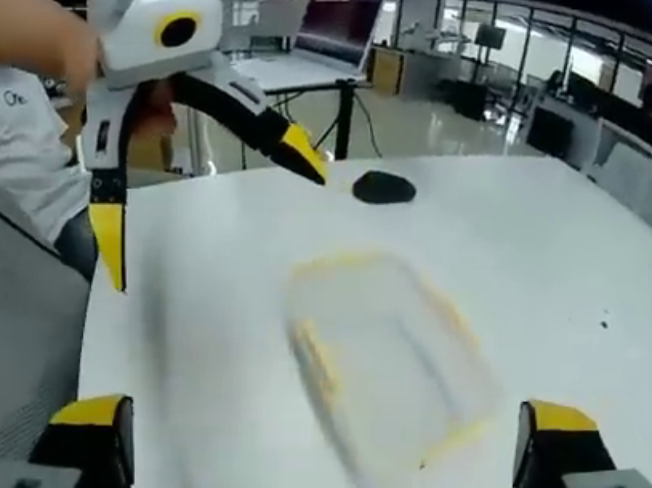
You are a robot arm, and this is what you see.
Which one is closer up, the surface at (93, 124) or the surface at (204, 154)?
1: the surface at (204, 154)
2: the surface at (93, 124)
2
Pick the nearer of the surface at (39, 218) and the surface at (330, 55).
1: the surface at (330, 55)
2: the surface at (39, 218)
2
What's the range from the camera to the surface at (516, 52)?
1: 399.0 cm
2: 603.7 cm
1
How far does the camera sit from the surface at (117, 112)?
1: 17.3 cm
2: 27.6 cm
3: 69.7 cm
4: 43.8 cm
1
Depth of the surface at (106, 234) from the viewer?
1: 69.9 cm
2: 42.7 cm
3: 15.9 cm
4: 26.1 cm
3
